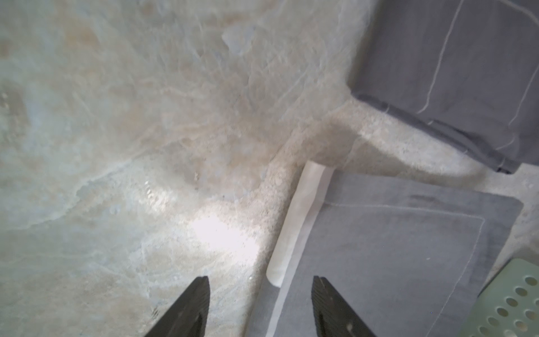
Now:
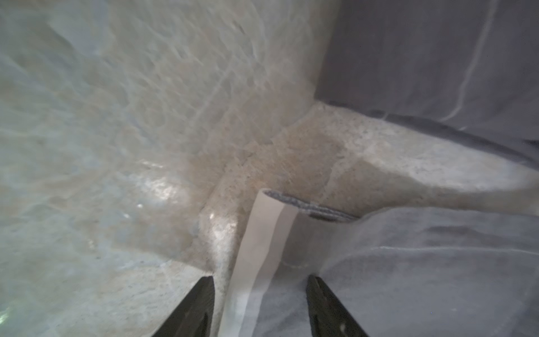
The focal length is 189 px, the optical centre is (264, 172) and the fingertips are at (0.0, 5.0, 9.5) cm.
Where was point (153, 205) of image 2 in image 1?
[242, 152]
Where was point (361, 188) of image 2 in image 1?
[370, 158]
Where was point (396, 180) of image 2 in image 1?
[391, 156]
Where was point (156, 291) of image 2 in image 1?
[225, 224]
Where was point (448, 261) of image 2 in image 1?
[422, 219]
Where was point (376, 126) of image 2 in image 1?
[381, 117]
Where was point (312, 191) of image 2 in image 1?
[340, 156]
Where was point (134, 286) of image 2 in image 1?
[211, 217]
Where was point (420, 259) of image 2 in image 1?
[405, 216]
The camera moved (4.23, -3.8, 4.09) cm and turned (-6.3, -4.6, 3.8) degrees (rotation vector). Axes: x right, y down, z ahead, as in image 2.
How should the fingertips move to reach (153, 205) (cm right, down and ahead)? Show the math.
Match in image 1: (242, 152)
Lens distortion: small
Without the rotation = (242, 152) rotated by (6.3, 4.6, -3.8) degrees = (255, 132)
Parallax in x = 255 - 153 = 102 px
Pixels from centre = 255 - 264 = -9 px
Depth = (focal length · move right - pixels from centre · move ahead) / parallax = (189 · 4.23 - (-9) · 4.09) / 102 = (799.47 - (-36.81)) / 102 = 836.28 / 102 = 8.2 cm
Right of the camera = (x - centre x) · depth / focal length = (153 - 264) · 8.2 / 189 = -4.8 cm
Down from the camera = (y - centre y) · depth / focal length = (205 - 172) · 8.2 / 189 = 1.4 cm
Offset = (right, down, depth) - fingertips = (-4.8, 1.4, 8.2) - (0.0, 5.0, 9.5) = (-4.8, -3.6, -1.3) cm
Would the fingertips close on that exact spot? no
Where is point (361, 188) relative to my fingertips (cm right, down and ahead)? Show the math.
Match in image 1: (370, 158)
Lens distortion: small
Without the rotation = (370, 158) rotated by (6.3, 4.6, -3.8) degrees = (391, 128)
Parallax in y = 128 - 188 = -60 px
Pixels from centre = 128 - 172 = -44 px
Depth = (focal length · move down - pixels from centre · move ahead) / parallax = (189 · (-3.8) - (-44) · 4.09) / (-60) = (-718.2 - (-179.96)) / (-60) = -538.24 / (-60) = 9.0 cm
Right of the camera = (x - centre x) · depth / focal length = (361 - 264) · 9.0 / 189 = 4.6 cm
Down from the camera = (y - centre y) · depth / focal length = (188 - 172) · 9.0 / 189 = 0.8 cm
Offset = (right, down, depth) - fingertips = (4.6, 0.8, 9.0) - (0.0, 5.0, 9.5) = (4.6, -4.2, -0.5) cm
Would the fingertips close on that exact spot? no
